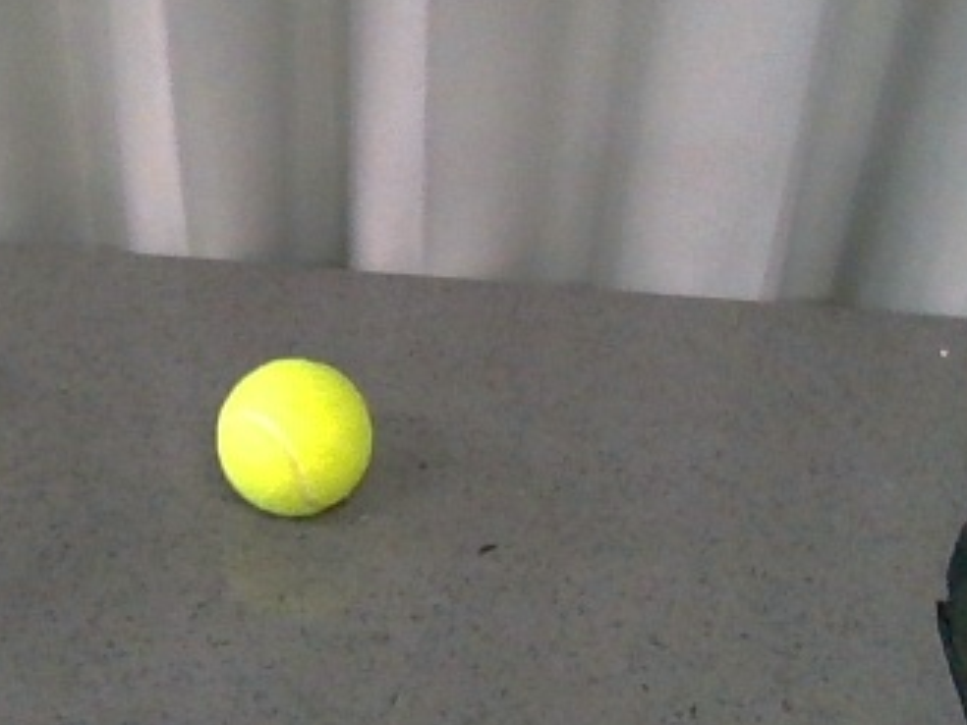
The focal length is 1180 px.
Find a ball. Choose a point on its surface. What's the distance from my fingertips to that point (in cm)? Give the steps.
Where the fingertips would meet: at (432, 540), depth ≈ 10.0 cm
Ball: at (296, 422), depth ≈ 50.2 cm
Ahead = object depth - fingertip depth = 50.2 - 10.0 = 40.2 cm
Right of the fingertips ≈ -2.7 cm
Down from the fingertips ≈ 4.0 cm
Total distance = √(ahead² + right² + down²) = √(40.2² + (-2.7)² + 4.0²) = 40.5 cm
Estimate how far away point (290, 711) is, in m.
0.43
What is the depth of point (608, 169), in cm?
69.9
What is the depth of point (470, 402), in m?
0.61
